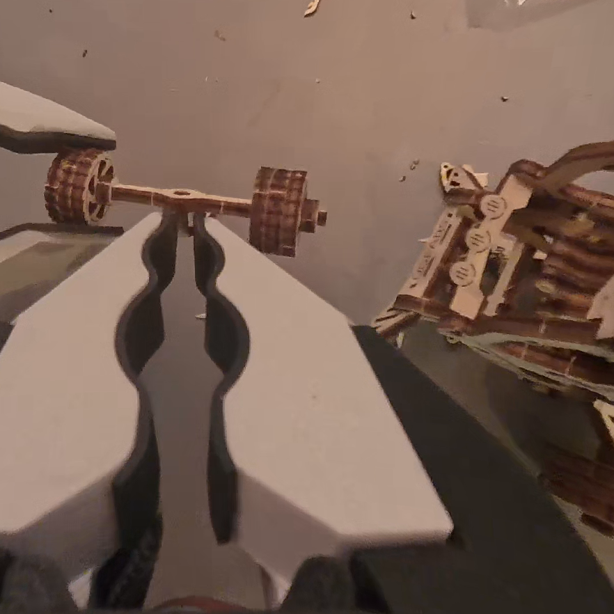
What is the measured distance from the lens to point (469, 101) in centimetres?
19.3

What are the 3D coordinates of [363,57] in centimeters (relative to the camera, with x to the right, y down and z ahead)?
(1.7, -8.8, 20.2)

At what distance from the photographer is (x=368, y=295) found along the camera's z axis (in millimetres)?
189

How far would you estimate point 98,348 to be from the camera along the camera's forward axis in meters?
0.085

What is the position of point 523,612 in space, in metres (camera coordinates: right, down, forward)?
(0.020, 0.031, 0.065)

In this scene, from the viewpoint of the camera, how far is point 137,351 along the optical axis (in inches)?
3.85

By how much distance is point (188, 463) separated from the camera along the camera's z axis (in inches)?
7.52

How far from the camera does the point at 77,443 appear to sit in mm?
70

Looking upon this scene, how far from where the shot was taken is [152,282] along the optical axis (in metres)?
0.100

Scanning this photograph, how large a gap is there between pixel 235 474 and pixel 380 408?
0.079 ft

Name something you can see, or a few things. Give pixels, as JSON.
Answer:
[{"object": "wheel axle", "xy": [184, 199]}]

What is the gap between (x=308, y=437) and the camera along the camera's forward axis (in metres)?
0.078
